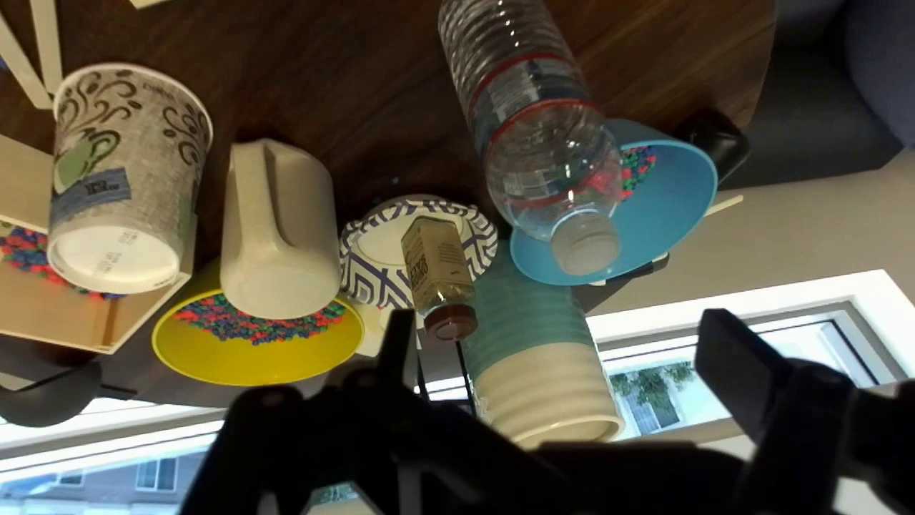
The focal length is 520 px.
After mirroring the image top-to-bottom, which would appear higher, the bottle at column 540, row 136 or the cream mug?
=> the cream mug
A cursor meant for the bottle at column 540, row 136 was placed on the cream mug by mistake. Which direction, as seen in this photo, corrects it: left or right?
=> right
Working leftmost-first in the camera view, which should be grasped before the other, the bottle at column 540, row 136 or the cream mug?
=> the cream mug
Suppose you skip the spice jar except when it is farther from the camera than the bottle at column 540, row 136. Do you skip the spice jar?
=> no
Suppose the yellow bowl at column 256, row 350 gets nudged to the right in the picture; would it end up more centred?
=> yes
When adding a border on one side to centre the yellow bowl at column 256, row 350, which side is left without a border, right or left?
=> right
